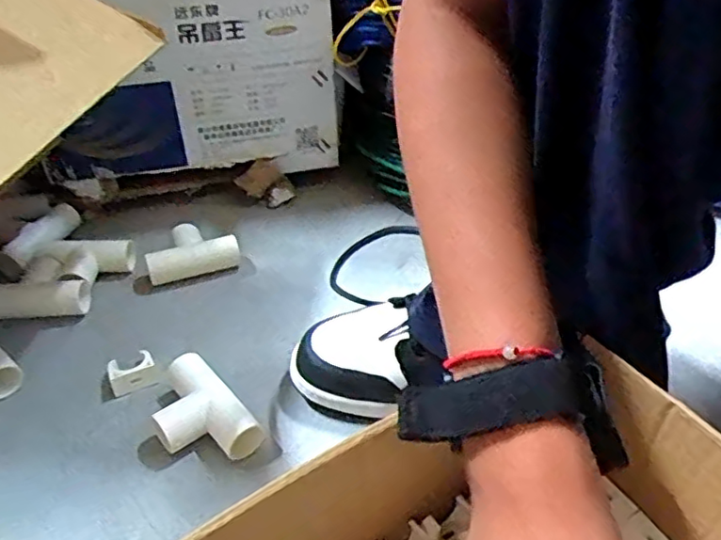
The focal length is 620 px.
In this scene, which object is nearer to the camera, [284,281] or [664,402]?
[664,402]

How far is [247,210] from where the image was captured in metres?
0.647

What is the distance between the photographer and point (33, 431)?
1.451ft

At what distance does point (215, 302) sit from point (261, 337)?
6.1 centimetres

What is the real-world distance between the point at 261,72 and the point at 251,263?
0.182 meters

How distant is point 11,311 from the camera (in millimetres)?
515

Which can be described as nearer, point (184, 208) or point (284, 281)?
point (284, 281)

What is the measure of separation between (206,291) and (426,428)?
0.352 m

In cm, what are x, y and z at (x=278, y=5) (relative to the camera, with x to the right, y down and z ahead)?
(-7.4, -23.7, 55.6)

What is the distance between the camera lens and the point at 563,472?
233 mm

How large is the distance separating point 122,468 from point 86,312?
0.168m

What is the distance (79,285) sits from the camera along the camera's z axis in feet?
1.733

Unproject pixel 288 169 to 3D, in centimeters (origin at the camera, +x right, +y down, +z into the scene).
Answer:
(-7.6, -10.5, 65.4)

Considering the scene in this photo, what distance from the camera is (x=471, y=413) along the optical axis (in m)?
0.247

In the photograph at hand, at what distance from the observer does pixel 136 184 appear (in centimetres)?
62.8

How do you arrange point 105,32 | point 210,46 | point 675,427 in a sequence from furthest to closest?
point 210,46 → point 105,32 → point 675,427

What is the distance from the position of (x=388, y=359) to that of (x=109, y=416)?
0.680ft

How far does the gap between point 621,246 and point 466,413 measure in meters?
0.096

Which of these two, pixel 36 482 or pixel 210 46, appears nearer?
pixel 36 482

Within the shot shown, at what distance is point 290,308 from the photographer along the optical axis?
546mm

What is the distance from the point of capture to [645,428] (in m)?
0.319

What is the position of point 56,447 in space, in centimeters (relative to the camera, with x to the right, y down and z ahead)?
(-21.1, 12.3, 43.1)

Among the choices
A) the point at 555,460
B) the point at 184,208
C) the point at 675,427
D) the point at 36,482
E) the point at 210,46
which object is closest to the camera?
the point at 555,460
